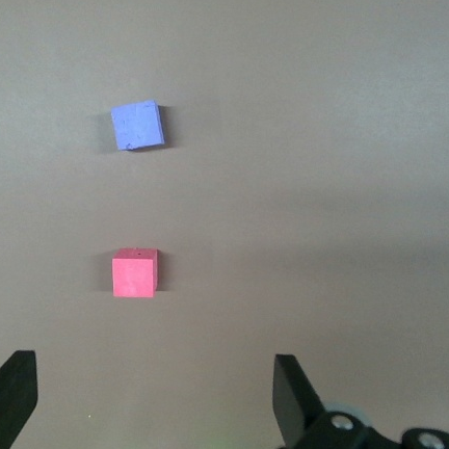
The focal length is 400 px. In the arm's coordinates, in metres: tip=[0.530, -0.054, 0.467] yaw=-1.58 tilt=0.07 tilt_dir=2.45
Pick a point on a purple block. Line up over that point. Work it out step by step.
Purple block: at (137, 124)
Spot straight below the gripper: (187, 223)
Offset right in the image ≈ -0.062 m
Offset up in the image ≈ 0.145 m
Image right, in the arm's axes = (cos(yaw), sin(yaw)) = (cos(-1.58), sin(-1.58)) = (-0.009, -1.000)
Image up, in the arm's axes = (-sin(yaw), cos(yaw)) = (1.000, -0.009)
Move = offset right × image right + offset up × image up = -0.062 × (-0.009, -1.000) + 0.145 × (1.000, -0.009) = (0.146, 0.061) m
Goal = tip + move = (0.530, -0.054) + (0.146, 0.061) = (0.676, 0.007) m
Distance to move = √(0.146² + 0.061²) = 0.158 m
Lined up to begin with (within 0.02 m)? 0.158 ≥ 0.02, so no
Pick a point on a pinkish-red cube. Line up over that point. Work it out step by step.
Pinkish-red cube: at (134, 264)
Spot straight below the gripper: (187, 223)
Offset right in the image ≈ -0.076 m
Offset up in the image ≈ -0.053 m
Image right, in the arm's axes = (cos(yaw), sin(yaw)) = (cos(-1.58), sin(-1.58)) = (-0.009, -1.000)
Image up, in the arm's axes = (-sin(yaw), cos(yaw)) = (1.000, -0.009)
Move = offset right × image right + offset up × image up = -0.076 × (-0.009, -1.000) + (-0.053) × (1.000, -0.009) = (-0.052, 0.076) m
Goal = tip + move = (0.530, -0.054) + (-0.052, 0.076) = (0.478, 0.022) m
Distance to move = √((-0.052)² + 0.076²) = 0.092 m
Lined up to begin with (within 0.02 m)? 0.092 ≥ 0.02, so no
